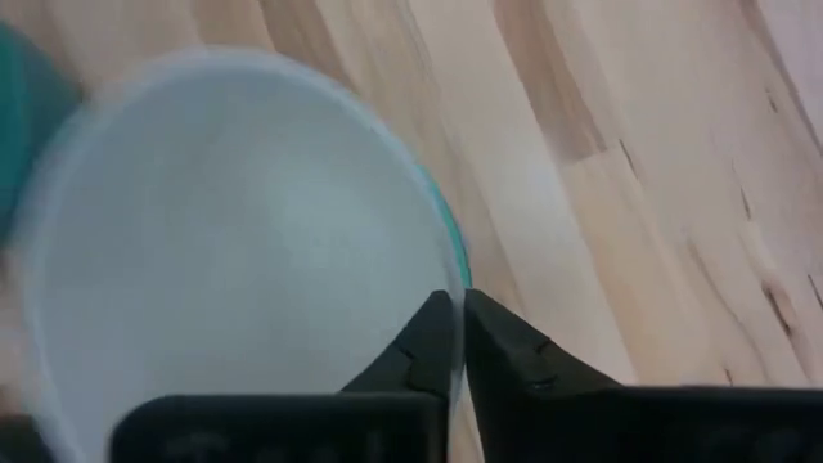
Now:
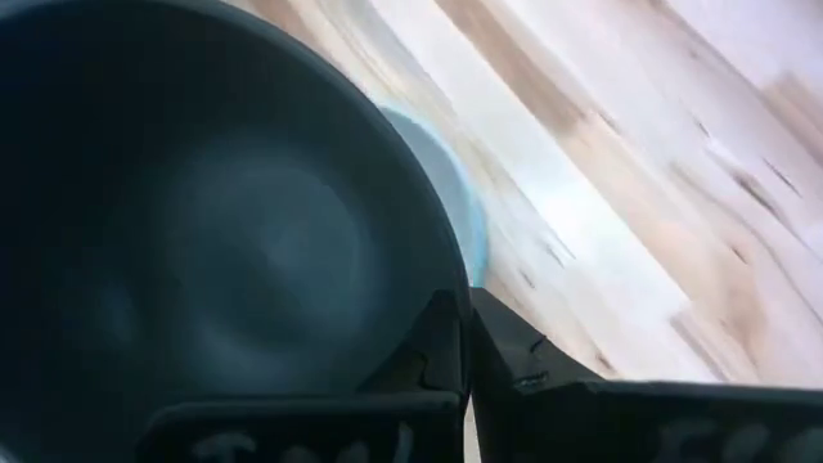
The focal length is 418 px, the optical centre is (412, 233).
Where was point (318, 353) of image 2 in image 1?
out of view
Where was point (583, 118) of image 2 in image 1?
[602, 152]
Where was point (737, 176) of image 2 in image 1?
[765, 283]
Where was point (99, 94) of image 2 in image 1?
out of view
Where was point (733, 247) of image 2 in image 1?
[727, 370]
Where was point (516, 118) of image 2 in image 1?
[516, 122]
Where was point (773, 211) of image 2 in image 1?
[792, 341]
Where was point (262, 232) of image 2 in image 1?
out of view
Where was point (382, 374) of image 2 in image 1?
on the gripper
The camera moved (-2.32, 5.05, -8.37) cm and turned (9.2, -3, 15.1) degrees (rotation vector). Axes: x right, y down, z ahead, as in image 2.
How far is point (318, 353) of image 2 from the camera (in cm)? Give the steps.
Same point in image 1: out of view, so can't triangulate
Depth ≈ 15.3 cm
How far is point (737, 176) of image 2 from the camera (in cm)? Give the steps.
Same point in image 1: (765, 283)
Lens distortion: small
With the camera's turn undone = (765, 283) rotated by (-9.2, 3, -15.1) degrees = (820, 252)
Shift in x = 820 - 737 = 83 px
Pixels from centre = 820 - 412 = 408 px
Depth = (focal length * move right - pixels from centre * move ahead) / shift = (418 * (-2.32) - 408 * (-8.37)) / 83 = (-969.76 - (-3414.96)) / 83 = 2445.2 / 83 = 29.5 cm
